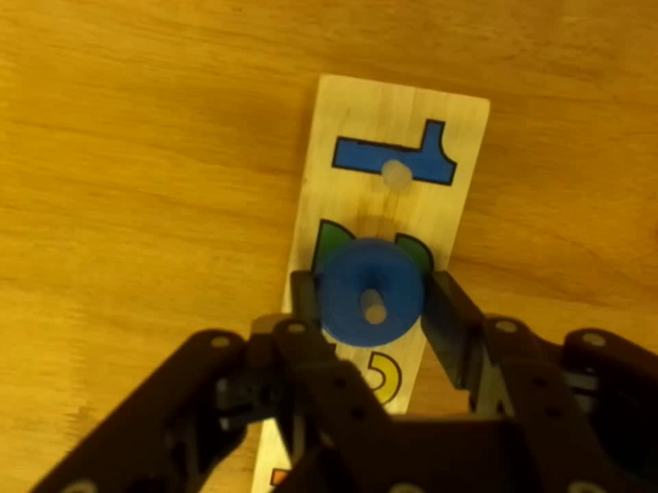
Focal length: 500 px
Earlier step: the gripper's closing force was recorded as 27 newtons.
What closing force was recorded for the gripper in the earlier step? The recorded closing force was 27 newtons.
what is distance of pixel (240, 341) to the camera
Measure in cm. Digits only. 11.8
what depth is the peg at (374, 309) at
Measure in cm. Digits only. 16.3
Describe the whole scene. A black gripper holds a round blue disk with a hole in it over a narrow wooden board. The board has colorful painted numbers and short wooden pegs, and it rests on a wood-grain surface.
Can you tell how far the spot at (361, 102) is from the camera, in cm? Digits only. 16.4
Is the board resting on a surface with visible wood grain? Yes, it is.
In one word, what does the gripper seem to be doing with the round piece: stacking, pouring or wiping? Stacking
